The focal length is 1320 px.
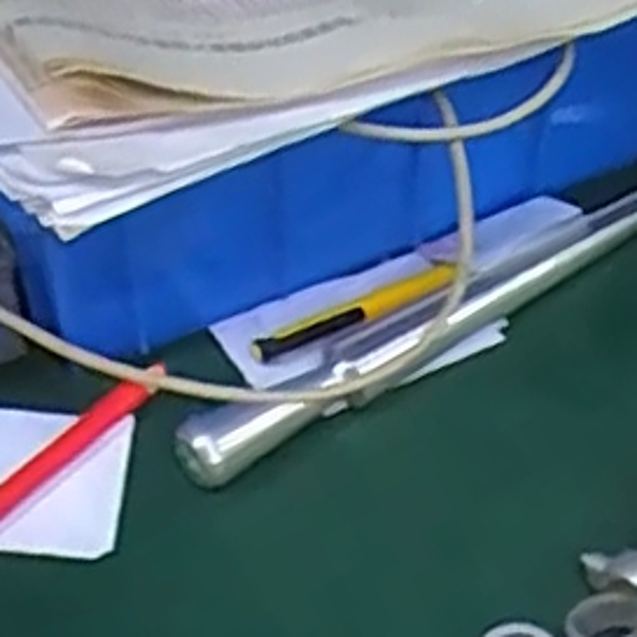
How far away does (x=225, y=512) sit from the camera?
42.1 centimetres

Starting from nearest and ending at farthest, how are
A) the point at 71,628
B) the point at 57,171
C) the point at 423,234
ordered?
1. the point at 57,171
2. the point at 71,628
3. the point at 423,234

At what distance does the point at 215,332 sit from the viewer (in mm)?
481

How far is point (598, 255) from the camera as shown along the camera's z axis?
489 millimetres

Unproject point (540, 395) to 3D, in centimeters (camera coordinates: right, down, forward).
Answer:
(7.8, 2.7, 45.8)

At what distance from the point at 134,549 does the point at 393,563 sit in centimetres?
8.1

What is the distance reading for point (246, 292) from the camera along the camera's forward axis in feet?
1.522

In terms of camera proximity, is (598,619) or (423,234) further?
(423,234)

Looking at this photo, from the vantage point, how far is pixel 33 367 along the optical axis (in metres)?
0.464

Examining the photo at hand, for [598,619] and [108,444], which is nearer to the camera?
[598,619]

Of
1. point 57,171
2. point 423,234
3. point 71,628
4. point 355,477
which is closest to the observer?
point 57,171

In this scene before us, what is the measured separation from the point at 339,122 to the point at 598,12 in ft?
0.335

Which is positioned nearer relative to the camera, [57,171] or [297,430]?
[57,171]

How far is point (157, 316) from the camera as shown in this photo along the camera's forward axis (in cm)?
45.0

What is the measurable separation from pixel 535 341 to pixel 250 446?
0.116m

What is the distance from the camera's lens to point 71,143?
1.203 feet

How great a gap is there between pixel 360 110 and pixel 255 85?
0.033m

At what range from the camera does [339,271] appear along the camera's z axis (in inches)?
19.19

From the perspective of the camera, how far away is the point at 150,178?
365 mm

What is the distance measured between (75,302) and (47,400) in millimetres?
39

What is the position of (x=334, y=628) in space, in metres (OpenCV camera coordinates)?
(0.005, 0.093, 0.392)

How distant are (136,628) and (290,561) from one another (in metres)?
0.051

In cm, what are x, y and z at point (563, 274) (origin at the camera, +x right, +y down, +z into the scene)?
(9.0, -1.6, 48.2)
